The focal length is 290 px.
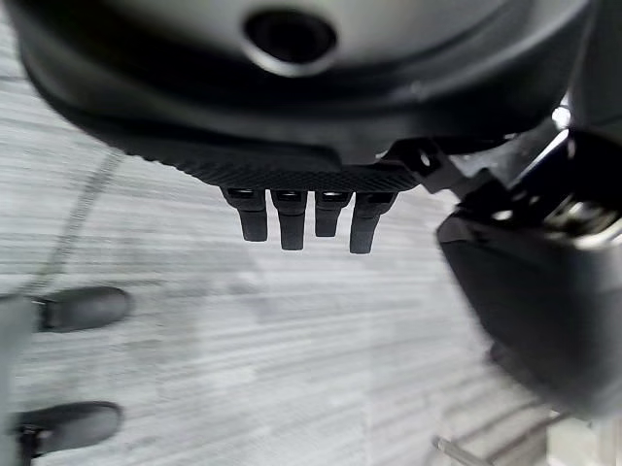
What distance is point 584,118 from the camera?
6.0 cm

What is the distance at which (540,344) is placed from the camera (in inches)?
3.39

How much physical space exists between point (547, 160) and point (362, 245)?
0.427 feet

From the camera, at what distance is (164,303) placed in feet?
1.891

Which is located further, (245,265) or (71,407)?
(245,265)

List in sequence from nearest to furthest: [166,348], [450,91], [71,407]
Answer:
[450,91] → [71,407] → [166,348]

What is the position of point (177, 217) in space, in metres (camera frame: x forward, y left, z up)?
(0.592, 0.295, 0.054)

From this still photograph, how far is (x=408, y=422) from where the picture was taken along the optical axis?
0.949 m

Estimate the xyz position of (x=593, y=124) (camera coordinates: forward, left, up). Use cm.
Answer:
(6.0, -5.4, 2.5)

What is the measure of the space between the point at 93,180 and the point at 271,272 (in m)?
0.374

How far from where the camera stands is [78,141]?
0.497m

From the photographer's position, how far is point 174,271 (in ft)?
1.924

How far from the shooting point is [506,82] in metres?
0.049

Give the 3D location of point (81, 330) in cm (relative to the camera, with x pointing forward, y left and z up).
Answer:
(49.4, 40.6, -14.2)

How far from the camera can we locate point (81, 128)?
61mm

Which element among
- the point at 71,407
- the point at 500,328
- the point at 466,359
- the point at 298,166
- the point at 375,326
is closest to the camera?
the point at 298,166

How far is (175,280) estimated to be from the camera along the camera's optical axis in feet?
1.924

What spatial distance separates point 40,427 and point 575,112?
675mm

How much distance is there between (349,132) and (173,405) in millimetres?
681

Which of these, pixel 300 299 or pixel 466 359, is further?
pixel 466 359

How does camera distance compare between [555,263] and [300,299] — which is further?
[300,299]

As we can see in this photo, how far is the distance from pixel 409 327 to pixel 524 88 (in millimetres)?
1001

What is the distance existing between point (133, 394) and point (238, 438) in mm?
237
